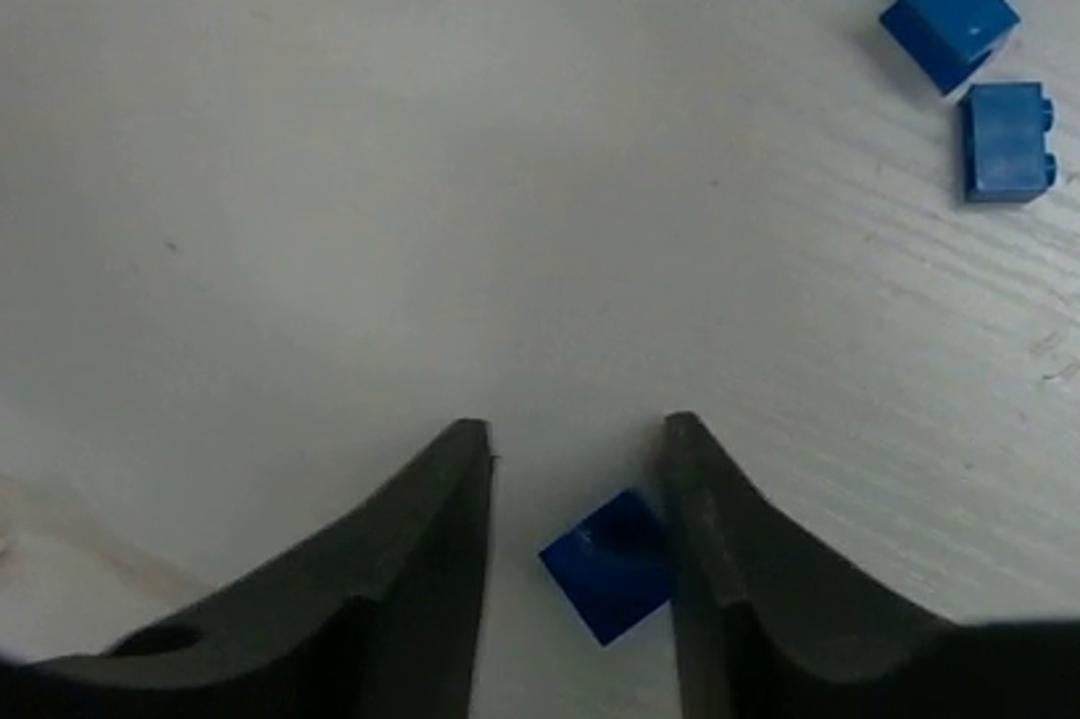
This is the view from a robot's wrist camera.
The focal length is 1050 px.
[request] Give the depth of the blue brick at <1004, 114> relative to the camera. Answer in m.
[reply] 0.146 m
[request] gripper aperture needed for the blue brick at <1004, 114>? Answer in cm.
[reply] 1.1 cm
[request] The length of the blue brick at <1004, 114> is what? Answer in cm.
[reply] 1.7 cm
